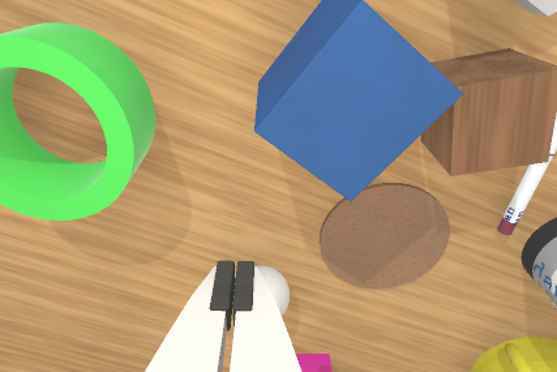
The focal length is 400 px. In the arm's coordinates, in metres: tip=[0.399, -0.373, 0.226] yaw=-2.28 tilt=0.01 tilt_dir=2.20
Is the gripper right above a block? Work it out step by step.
Block: pixel (348, 94)
Where the gripper would land: (253, 110)
Offset right in the picture ≈ 0.042 m
Offset up in the picture ≈ 0.034 m
Picture right, in the arm's axes = (cos(yaw), sin(yaw)) = (cos(-2.28), sin(-2.28)) = (-0.651, -0.759)
Picture up, in the arm's axes = (-sin(yaw), cos(yaw)) = (0.759, -0.651)
Move = offset right × picture right + offset up × picture up = 0.042 × (-0.651, -0.759) + 0.034 × (0.759, -0.651) = (-0.002, -0.054) m
New position = tip + move = (0.399, -0.373) + (-0.002, -0.054) = (0.397, -0.427) m
Length of the move = √((-0.002)² + (-0.054)²) = 0.054 m
Lined up (within 0.02 m)? 0.054 ≥ 0.02, so no
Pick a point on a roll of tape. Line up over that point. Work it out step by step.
Roll of tape: pixel (5, 144)
Where the gripper would land: (253, 110)
Offset right in the picture ≈ -0.150 m
Offset up in the picture ≈ -0.014 m
Picture right, in the arm's axes = (cos(yaw), sin(yaw)) = (cos(-2.28), sin(-2.28)) = (-0.651, -0.759)
Picture up, in the arm's axes = (-sin(yaw), cos(yaw)) = (0.759, -0.651)
Move = offset right × picture right + offset up × picture up = -0.150 × (-0.651, -0.759) + (-0.014) × (0.759, -0.651) = (0.087, 0.123) m
New position = tip + move = (0.399, -0.373) + (0.087, 0.123) = (0.486, -0.250) m
Length of the move = √(0.087² + 0.123²) = 0.151 m
Lined up before the move (within 0.02 m)? 0.151 ≥ 0.02, so no
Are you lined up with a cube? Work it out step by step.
Cube: pixel (496, 112)
Where the gripper would land: (253, 110)
Offset right in the picture ≈ 0.122 m
Offset up in the picture ≈ 0.015 m
Picture right, in the arm's axes = (cos(yaw), sin(yaw)) = (cos(-2.28), sin(-2.28)) = (-0.651, -0.759)
Picture up, in the arm's axes = (-sin(yaw), cos(yaw)) = (0.759, -0.651)
Move = offset right × picture right + offset up × picture up = 0.122 × (-0.651, -0.759) + 0.015 × (0.759, -0.651) = (-0.068, -0.102) m
New position = tip + move = (0.399, -0.373) + (-0.068, -0.102) = (0.331, -0.475) m
Length of the move = √((-0.068)² + (-0.102)²) = 0.123 m
Lined up (within 0.02 m)? 0.123 ≥ 0.02, so no
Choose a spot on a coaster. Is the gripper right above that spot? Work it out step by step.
Coaster: pixel (384, 235)
Where the gripper would land: (253, 110)
Offset right in the picture ≈ 0.094 m
Offset up in the picture ≈ -0.093 m
Picture right, in the arm's axes = (cos(yaw), sin(yaw)) = (cos(-2.28), sin(-2.28)) = (-0.651, -0.759)
Picture up, in the arm's axes = (-sin(yaw), cos(yaw)) = (0.759, -0.651)
Move = offset right × picture right + offset up × picture up = 0.094 × (-0.651, -0.759) + (-0.093) × (0.759, -0.651) = (-0.132, -0.011) m
New position = tip + move = (0.399, -0.373) + (-0.132, -0.011) = (0.267, -0.384) m
Length of the move = √((-0.132)² + (-0.011)²) = 0.132 m
Lined up (within 0.02 m)? 0.132 ≥ 0.02, so no
